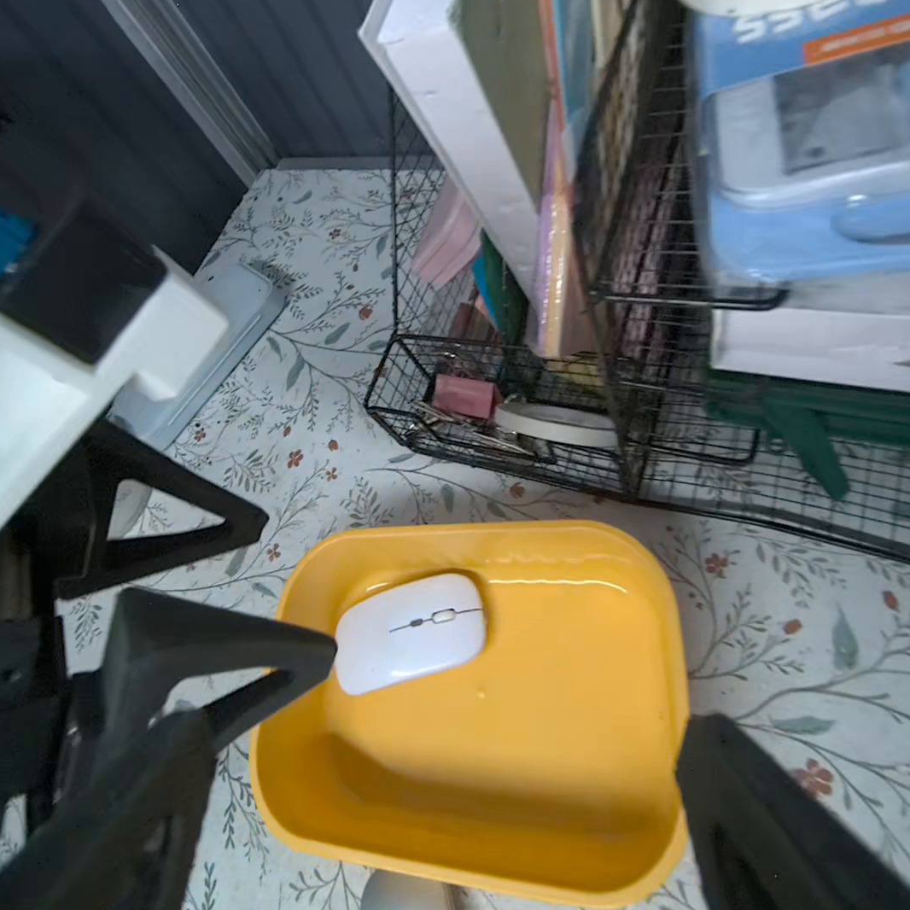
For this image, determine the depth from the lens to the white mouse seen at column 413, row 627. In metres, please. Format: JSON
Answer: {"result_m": 0.373}
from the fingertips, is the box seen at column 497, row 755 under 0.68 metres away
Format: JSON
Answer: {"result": true}
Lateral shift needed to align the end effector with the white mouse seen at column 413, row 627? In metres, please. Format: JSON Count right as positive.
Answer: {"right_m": -0.028}
